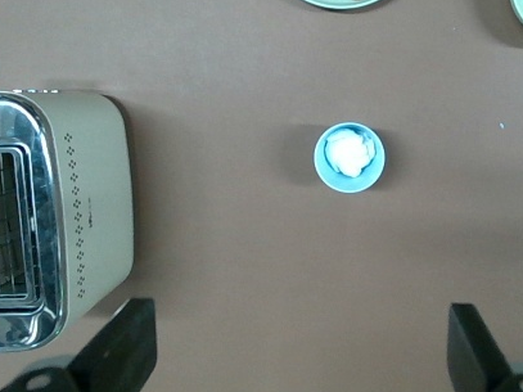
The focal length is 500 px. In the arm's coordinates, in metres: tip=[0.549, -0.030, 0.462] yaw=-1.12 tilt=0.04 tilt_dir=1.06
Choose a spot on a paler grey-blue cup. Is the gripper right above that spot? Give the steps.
Paler grey-blue cup: pixel (350, 157)
Going straight down, the gripper lands at: (335, 175)
Offset right in the image: about 0.018 m
Offset up in the image: about 0.021 m
Image right, in the arm's axes = (cos(yaw), sin(yaw)) = (cos(-1.12), sin(-1.12)) = (0.436, -0.900)
Image up, in the arm's axes = (-sin(yaw), cos(yaw)) = (0.900, 0.436)
Move = offset right * image right + offset up * image up = 0.018 * (0.436, -0.900) + 0.021 * (0.900, 0.436) = (0.027, -0.007) m
Goal = tip + move = (0.549, -0.030) + (0.027, -0.007) = (0.576, -0.037) m
Distance to move = sqrt(0.027^2 + (-0.007)^2) = 0.028 m
Lined up (within 0.02 m)? 0.028 >= 0.02, so no
